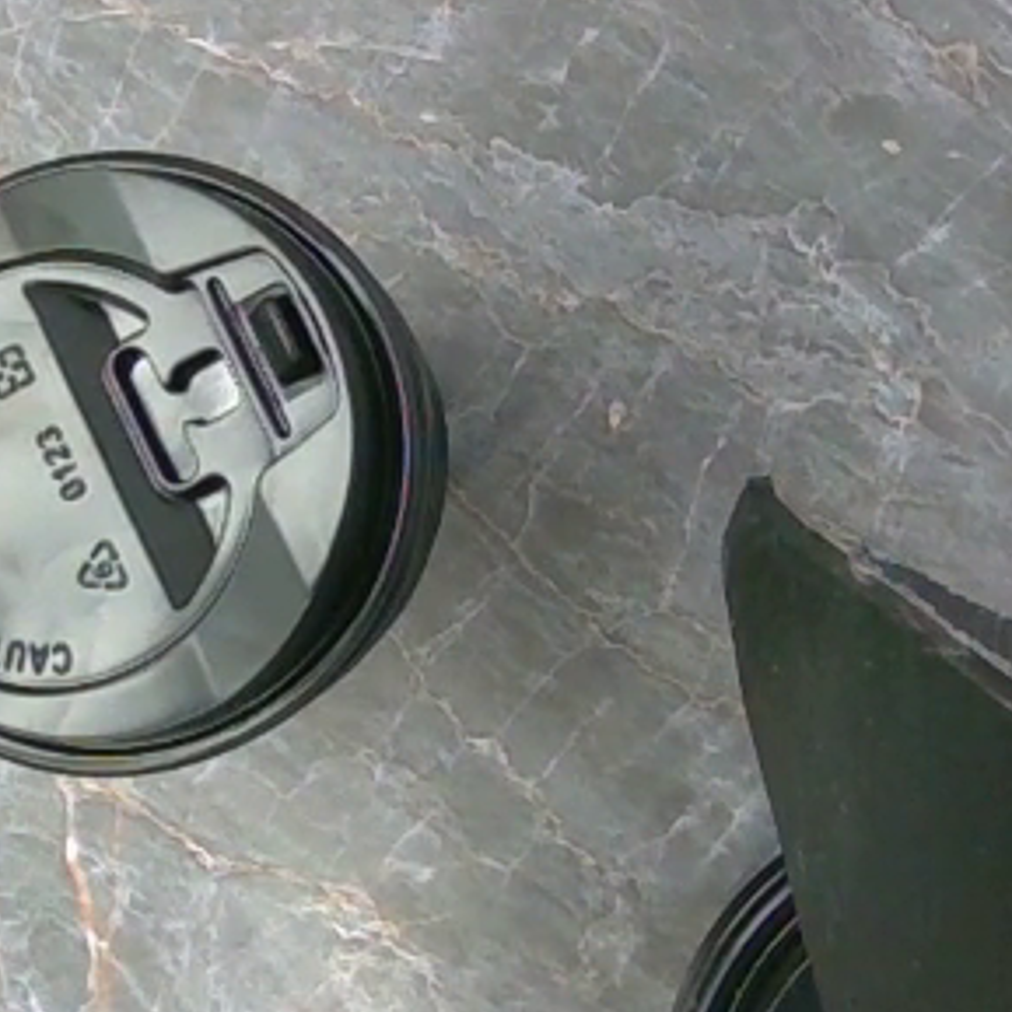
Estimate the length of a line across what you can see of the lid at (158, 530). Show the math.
True size ≈ 8.3 cm
Opposite edges: (41, 170), (228, 743)
Size in the image = √((228 − 41)² + (743 − 170)²) = 603 px
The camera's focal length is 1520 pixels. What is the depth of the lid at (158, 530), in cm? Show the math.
Depth = focal length × true size / size in the image = 1520 × 8.3 / 603 = 20.9 cm
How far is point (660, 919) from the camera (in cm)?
28.1
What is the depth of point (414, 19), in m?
0.315
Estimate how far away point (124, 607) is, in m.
0.197
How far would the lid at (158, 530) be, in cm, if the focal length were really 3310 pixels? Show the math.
Depth = focal length × true size / size in the image = 3310 × 8.3 / 603 = 45.6 cm
